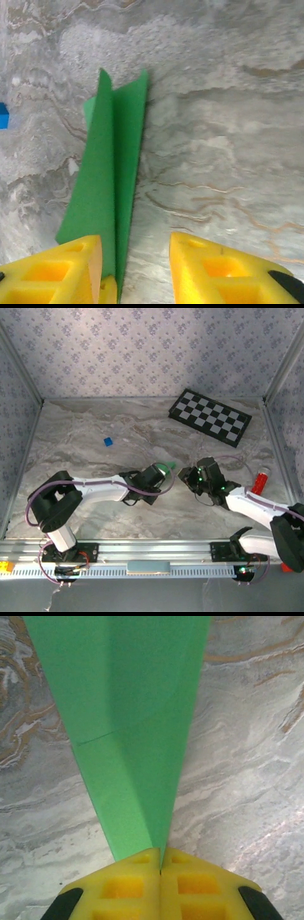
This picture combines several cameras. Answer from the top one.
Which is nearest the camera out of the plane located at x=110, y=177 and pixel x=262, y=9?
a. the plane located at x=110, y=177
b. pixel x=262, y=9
b.

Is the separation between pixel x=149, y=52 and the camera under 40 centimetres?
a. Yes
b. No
a.

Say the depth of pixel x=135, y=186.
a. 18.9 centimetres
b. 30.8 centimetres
a.

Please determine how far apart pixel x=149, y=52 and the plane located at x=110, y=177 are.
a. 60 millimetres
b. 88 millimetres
b.

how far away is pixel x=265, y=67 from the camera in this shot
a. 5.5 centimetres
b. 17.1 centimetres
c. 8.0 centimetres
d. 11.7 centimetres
d.

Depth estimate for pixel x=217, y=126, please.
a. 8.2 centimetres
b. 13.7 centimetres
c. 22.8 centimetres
b.

